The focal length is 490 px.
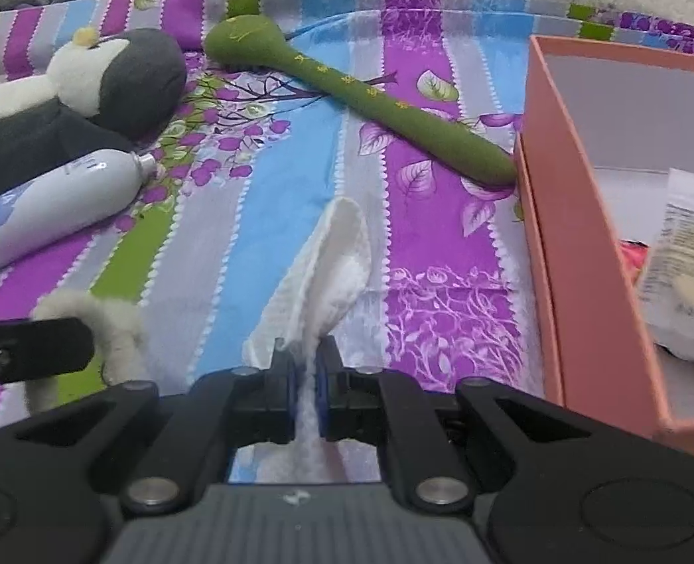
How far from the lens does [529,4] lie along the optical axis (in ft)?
1.77

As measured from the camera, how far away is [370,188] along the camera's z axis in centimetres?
38.3

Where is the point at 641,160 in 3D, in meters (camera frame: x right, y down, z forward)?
(0.260, -0.098, 0.366)

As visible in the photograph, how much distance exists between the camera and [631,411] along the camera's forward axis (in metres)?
0.14

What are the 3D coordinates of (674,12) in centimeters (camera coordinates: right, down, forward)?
(51.4, -38.4, 54.4)

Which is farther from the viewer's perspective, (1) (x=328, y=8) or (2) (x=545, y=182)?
(1) (x=328, y=8)

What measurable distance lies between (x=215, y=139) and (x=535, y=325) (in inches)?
13.00

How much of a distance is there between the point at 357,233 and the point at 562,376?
5.64 inches

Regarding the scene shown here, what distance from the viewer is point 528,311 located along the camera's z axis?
0.28 metres

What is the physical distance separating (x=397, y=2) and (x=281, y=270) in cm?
43.4

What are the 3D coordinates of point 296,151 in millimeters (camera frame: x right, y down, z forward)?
(-44, -116, 427)

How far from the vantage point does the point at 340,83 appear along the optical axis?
45.9cm

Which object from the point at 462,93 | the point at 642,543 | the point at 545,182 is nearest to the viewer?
the point at 642,543

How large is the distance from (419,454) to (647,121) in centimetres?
39.1

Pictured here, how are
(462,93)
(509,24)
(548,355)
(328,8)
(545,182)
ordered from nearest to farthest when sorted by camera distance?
(548,355) < (545,182) < (462,93) < (509,24) < (328,8)

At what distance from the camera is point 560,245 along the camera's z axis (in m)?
0.25

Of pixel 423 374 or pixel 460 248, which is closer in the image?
pixel 423 374

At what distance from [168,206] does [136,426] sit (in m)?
0.34

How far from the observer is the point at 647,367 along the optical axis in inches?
5.12

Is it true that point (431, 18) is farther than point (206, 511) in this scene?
Yes

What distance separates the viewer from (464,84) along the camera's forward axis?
0.48 meters

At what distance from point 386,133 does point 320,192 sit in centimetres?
9.4

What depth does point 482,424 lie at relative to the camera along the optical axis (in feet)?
0.26
